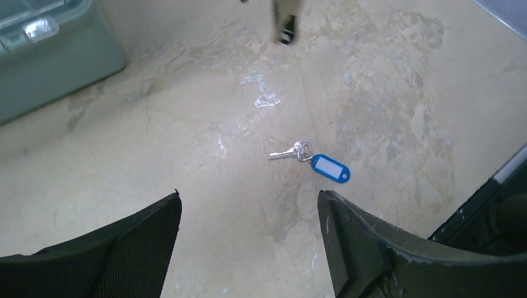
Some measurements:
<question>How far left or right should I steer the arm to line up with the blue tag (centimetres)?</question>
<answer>right 7.8</answer>
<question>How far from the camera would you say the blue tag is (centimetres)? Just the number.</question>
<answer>31.6</answer>
